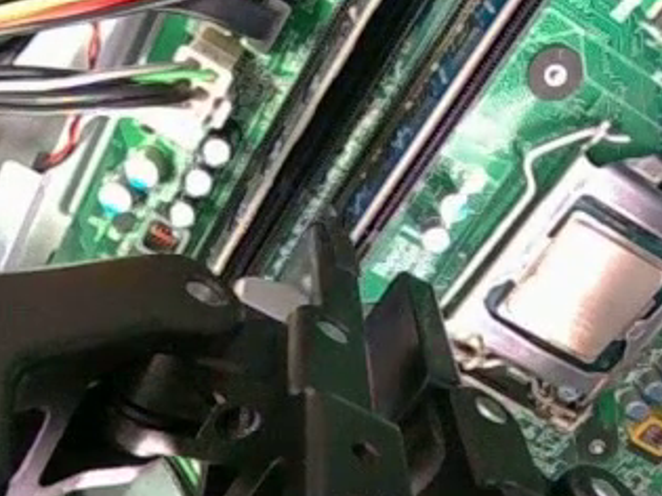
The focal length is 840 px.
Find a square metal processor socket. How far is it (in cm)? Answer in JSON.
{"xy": [595, 282], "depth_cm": 20.3}
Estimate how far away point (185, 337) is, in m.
0.108
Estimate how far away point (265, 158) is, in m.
0.186
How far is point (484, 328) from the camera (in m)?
0.213
